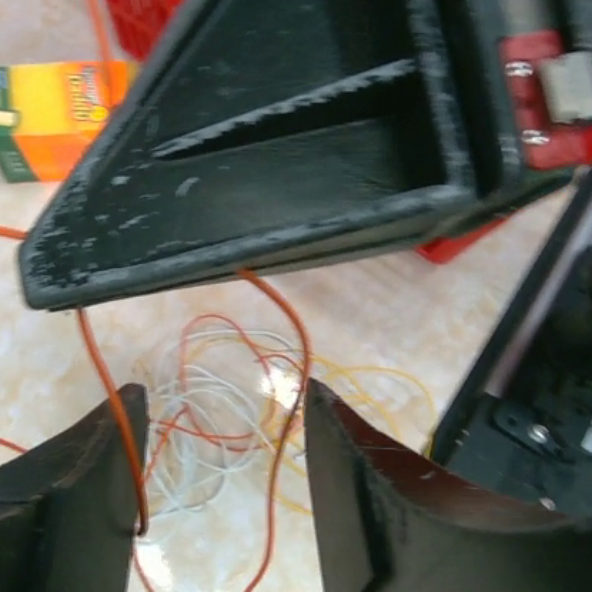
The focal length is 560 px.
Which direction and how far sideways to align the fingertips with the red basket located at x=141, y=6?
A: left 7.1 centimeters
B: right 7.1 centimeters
A
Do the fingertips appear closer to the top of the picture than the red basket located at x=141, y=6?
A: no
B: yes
A
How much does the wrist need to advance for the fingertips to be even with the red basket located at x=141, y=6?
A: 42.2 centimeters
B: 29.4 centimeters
A
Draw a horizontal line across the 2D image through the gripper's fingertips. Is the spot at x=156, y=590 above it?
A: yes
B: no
B
